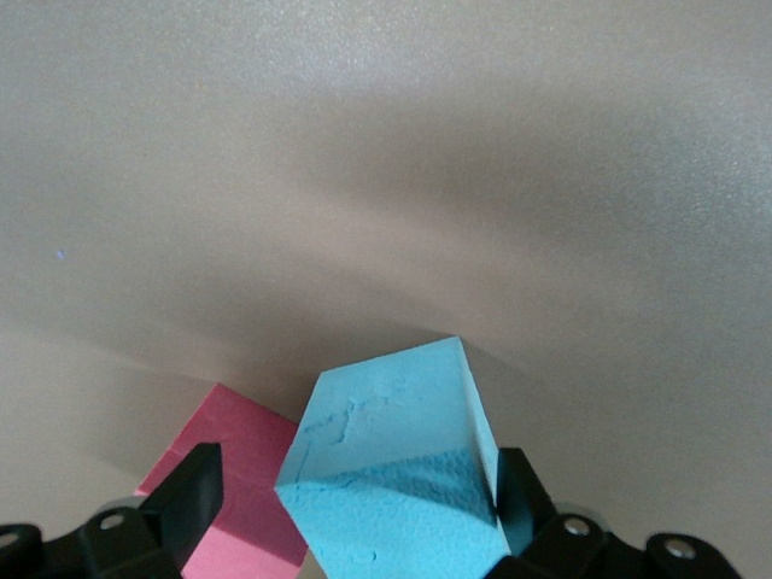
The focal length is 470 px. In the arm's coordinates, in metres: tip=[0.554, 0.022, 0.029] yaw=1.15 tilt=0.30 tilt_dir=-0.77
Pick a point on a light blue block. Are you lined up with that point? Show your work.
Light blue block: at (387, 481)
Spot straight below the gripper: (360, 471)
Error right in the image ≈ 0.013 m
Error up in the image ≈ 0.022 m, after correcting for the viewing angle (in raw pixels, the point is below the landing spot)
Image right, in the arm's axes = (cos(yaw), sin(yaw)) = (cos(1.15), sin(1.15)) = (0.408, 0.913)
Image up, in the arm's axes = (-sin(yaw), cos(yaw)) = (-0.913, 0.408)
Move = error right * image right + error up * image up = 0.013 * (0.408, 0.913) + 0.022 * (-0.913, 0.408) = (-0.015, 0.021) m
Goal = tip + move = (0.554, 0.022) + (-0.015, 0.021) = (0.539, 0.043) m
Length of the move = sqrt((-0.015)^2 + 0.021^2) = 0.026 m
Lined up (within 0.02 m)? 0.026 >= 0.02, so no
